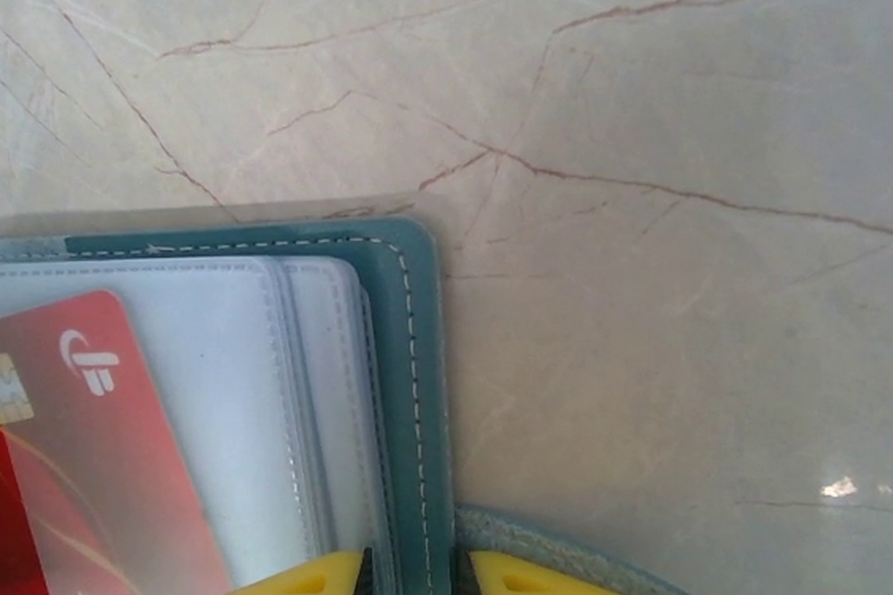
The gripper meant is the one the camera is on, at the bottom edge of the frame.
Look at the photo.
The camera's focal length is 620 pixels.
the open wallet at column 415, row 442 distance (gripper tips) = 0.023 meters
